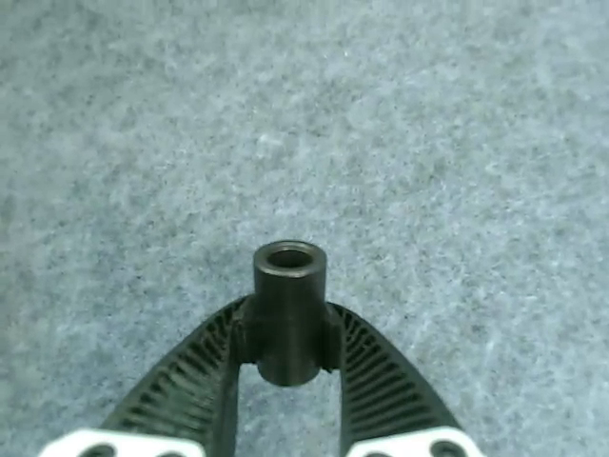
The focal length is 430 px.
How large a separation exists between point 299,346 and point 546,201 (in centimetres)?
9.8

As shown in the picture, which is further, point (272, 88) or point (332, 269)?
point (272, 88)

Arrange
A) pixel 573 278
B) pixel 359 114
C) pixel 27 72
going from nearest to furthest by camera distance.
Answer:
1. pixel 573 278
2. pixel 359 114
3. pixel 27 72

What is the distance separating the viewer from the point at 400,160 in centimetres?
15.7

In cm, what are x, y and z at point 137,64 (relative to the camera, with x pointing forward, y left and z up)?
(18.6, 7.7, 7.1)

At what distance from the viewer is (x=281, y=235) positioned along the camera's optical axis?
158 millimetres

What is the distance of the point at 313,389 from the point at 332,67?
12.1 cm

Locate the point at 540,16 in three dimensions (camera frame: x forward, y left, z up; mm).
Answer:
(162, -85, 80)

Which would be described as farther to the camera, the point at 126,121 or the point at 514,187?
the point at 126,121

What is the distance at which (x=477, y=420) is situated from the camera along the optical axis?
0.135 m

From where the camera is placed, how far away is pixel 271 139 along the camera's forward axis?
0.168m

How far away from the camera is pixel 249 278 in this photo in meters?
0.157

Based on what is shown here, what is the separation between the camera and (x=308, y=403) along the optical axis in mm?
144

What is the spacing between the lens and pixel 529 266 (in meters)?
0.142

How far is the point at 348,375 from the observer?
9.5cm

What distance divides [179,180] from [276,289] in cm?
8.6

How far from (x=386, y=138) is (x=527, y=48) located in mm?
62

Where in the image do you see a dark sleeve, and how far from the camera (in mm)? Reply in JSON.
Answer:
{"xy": [287, 296], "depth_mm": 106}
